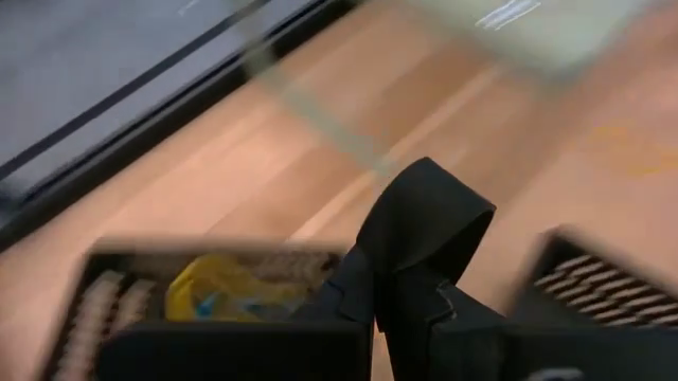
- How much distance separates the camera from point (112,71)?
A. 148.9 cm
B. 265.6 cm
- A. 148.9 cm
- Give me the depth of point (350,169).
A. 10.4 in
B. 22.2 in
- A. 10.4 in
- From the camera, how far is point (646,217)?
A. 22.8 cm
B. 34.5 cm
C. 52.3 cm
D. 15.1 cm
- A. 22.8 cm
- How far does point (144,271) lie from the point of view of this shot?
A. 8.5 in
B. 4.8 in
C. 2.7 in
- A. 8.5 in
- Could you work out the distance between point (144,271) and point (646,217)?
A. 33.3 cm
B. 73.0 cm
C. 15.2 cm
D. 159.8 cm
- A. 33.3 cm
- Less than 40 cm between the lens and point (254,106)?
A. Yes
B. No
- A. Yes
